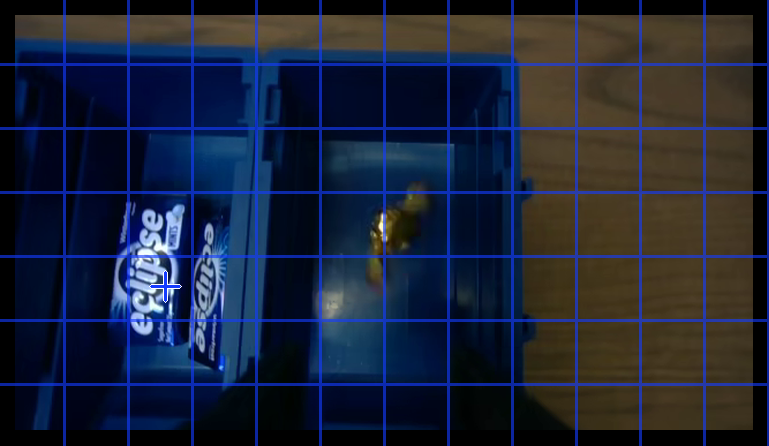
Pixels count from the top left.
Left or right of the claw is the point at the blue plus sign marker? Left.
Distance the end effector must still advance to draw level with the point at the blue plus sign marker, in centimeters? 7.5 centimeters.
